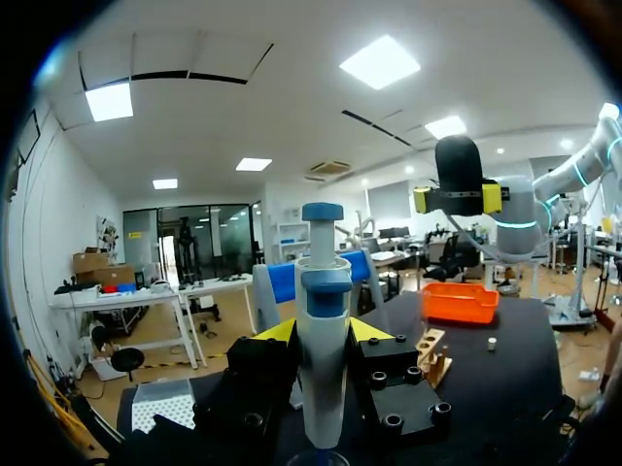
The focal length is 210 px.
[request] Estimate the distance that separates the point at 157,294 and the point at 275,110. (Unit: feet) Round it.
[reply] 8
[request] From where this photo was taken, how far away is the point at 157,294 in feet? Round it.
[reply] 4
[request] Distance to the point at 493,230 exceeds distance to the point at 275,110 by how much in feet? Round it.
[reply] 5
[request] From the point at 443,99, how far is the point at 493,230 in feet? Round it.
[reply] 12
